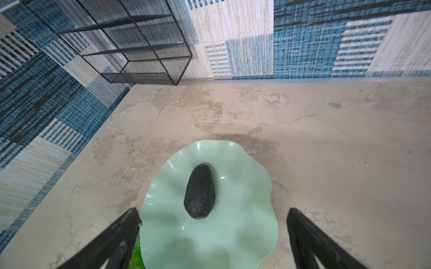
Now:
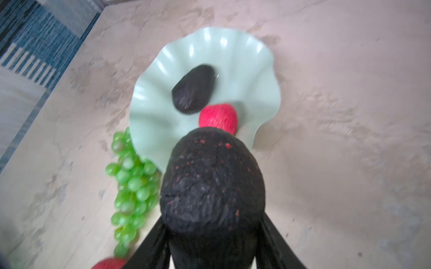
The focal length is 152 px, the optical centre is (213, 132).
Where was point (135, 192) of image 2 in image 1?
out of view
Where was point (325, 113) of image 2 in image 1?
hidden
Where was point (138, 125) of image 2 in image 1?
[148, 227]
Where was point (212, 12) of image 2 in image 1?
[221, 107]
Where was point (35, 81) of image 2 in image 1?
[64, 147]
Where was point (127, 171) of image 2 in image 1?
out of view
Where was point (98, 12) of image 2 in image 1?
[128, 87]
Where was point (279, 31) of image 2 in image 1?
[277, 137]
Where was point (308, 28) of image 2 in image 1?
[303, 139]
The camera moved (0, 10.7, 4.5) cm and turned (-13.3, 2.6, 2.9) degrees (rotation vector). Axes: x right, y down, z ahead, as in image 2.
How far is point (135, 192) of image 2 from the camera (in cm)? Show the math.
Match in image 1: out of view, so can't triangulate
Depth by eye ≈ 22.5 cm
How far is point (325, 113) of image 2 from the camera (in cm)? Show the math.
Match in image 1: hidden, so can't triangulate
Depth by eye ≈ 21.7 cm
